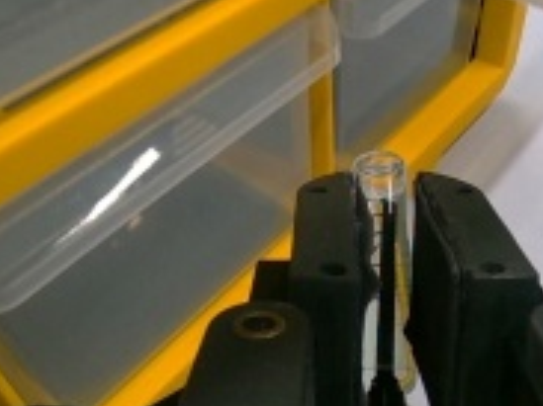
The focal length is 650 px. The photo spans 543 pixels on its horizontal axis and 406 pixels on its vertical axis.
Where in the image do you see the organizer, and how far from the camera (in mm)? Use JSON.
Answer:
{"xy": [155, 140], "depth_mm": 146}

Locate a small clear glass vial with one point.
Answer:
(381, 303)

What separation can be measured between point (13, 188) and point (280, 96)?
7.0 cm

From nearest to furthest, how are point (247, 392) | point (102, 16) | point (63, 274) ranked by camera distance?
point (247, 392), point (102, 16), point (63, 274)

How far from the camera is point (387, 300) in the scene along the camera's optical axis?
9.1cm

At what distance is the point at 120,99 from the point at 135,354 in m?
0.082

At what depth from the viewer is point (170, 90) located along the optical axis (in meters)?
0.145

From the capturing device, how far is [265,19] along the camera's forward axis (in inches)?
6.27

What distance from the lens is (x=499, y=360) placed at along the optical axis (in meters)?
0.078

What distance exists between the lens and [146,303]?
0.183 m

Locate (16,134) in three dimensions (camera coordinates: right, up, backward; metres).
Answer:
(-0.046, 0.012, -0.123)

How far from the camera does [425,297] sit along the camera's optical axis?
87 millimetres

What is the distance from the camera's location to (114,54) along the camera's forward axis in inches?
5.54

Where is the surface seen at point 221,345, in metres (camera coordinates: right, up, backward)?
(-0.005, -0.016, -0.071)

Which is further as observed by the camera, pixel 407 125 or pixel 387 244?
pixel 407 125

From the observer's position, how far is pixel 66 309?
0.160 metres

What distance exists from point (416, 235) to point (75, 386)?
4.56 inches

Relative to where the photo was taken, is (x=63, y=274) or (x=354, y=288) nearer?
(x=354, y=288)

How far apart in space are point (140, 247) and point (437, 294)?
0.343 ft
